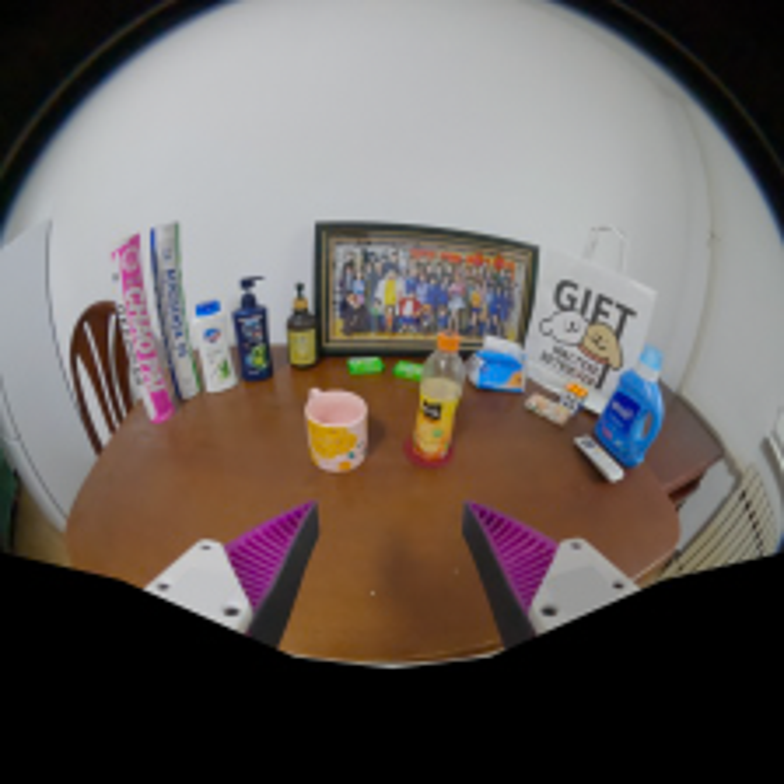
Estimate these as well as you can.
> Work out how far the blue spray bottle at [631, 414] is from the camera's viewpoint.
47.9 cm
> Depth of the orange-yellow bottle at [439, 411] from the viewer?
44.4 cm
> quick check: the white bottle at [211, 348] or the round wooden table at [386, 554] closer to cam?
the round wooden table
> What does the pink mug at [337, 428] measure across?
8.8 cm
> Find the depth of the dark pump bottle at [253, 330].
61.1 cm
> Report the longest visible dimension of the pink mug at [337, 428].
13.1 cm
